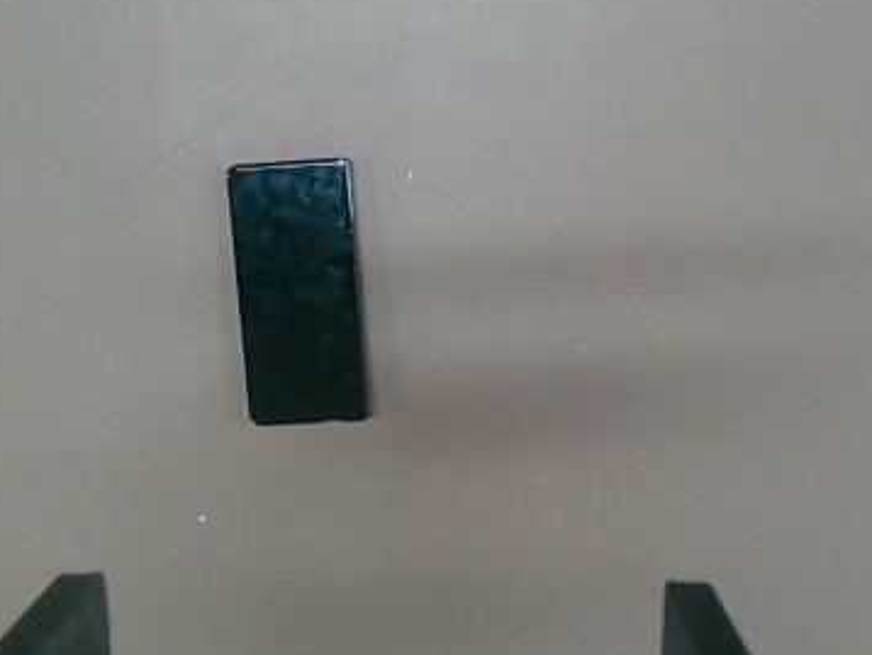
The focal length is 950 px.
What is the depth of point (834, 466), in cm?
57.5
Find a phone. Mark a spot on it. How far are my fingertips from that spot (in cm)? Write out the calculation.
Where the fingertips would meet: at (394, 602), depth ≈ 16.4 cm
Phone: at (291, 208), depth ≈ 54.5 cm
Forward = object depth − fingertip depth = 54.5 − 16.4 = 38.1 cm
Right of the fingertips ≈ -8.5 cm
Down from the fingertips ≈ -8.9 cm
Distance = √(forward² + right² + down²) = √(38.1² + (-8.5)² + (-8.9)²) = 40.0 cm
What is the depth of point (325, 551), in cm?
58.5
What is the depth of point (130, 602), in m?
0.591
